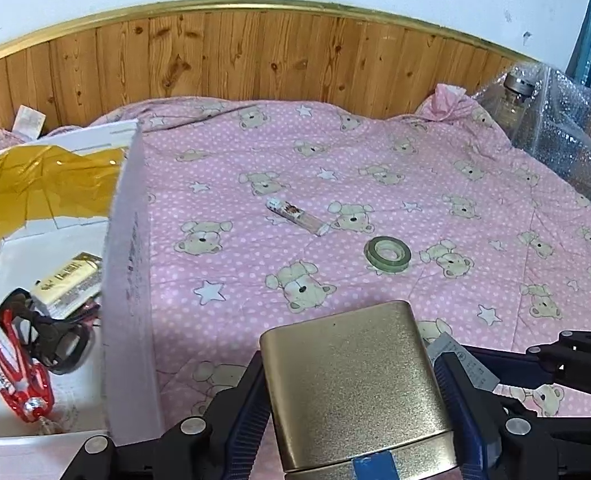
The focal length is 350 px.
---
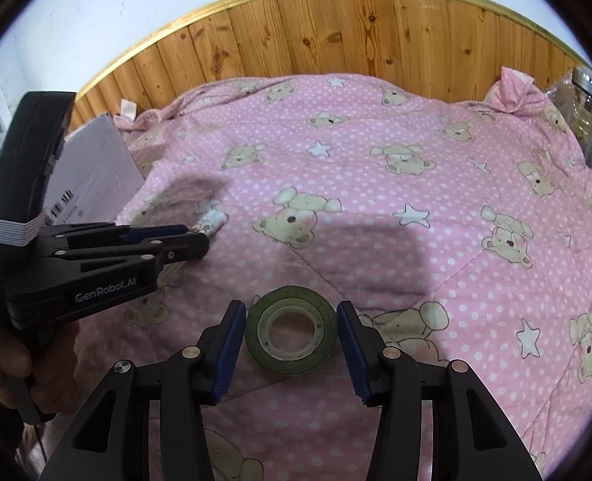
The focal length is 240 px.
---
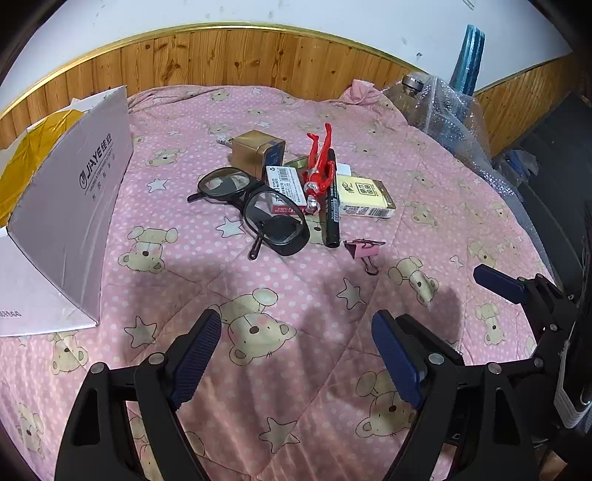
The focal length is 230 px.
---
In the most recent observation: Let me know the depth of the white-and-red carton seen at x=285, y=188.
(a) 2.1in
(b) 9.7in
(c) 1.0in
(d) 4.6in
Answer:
(b)
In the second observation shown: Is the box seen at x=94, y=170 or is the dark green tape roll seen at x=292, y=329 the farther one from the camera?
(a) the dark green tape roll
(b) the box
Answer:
(b)
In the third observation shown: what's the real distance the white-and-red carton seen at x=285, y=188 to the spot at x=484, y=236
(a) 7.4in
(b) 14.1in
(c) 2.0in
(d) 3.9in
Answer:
(b)
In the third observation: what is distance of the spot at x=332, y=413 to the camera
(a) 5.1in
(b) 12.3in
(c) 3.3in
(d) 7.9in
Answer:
(a)
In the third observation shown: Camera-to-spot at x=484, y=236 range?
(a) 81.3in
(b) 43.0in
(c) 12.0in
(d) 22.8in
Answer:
(c)
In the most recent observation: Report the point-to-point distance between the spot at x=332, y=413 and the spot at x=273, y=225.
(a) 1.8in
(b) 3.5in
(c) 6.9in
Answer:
(c)
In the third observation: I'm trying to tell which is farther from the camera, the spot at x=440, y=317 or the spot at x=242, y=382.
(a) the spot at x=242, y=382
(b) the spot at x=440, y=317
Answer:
(b)
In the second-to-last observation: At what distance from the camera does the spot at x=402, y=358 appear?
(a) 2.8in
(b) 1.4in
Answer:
(a)
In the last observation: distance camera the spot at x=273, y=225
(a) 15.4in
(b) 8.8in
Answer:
(b)
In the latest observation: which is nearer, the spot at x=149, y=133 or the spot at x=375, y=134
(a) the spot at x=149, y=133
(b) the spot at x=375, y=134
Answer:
(a)
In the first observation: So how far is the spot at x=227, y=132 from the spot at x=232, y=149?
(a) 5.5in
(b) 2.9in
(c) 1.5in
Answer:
(c)
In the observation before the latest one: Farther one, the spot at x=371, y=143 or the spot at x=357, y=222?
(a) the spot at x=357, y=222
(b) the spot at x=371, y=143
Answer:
(b)
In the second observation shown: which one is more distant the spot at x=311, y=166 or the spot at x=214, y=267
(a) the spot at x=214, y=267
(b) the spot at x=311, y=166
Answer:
(b)
